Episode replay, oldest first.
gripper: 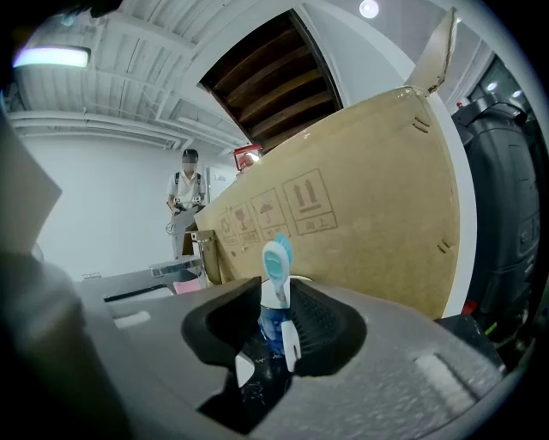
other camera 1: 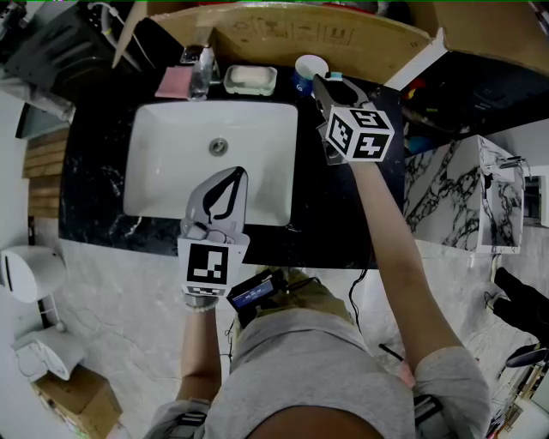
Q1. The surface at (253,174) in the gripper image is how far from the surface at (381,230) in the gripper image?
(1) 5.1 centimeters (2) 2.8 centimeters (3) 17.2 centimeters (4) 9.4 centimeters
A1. 3

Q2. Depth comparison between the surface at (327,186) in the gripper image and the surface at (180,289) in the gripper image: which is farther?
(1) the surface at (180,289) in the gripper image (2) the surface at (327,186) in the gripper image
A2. 1

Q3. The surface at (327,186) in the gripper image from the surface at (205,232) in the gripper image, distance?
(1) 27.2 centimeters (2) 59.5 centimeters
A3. 1

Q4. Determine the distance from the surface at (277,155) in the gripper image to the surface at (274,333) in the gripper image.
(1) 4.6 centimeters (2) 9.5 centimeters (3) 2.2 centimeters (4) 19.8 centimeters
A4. 4

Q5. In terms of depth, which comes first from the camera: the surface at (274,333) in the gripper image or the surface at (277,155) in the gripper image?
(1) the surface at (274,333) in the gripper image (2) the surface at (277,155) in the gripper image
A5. 1

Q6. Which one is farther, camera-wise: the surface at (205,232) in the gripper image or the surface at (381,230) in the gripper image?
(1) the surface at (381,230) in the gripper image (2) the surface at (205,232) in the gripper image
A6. 2

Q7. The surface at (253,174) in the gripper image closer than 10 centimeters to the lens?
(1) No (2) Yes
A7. 1

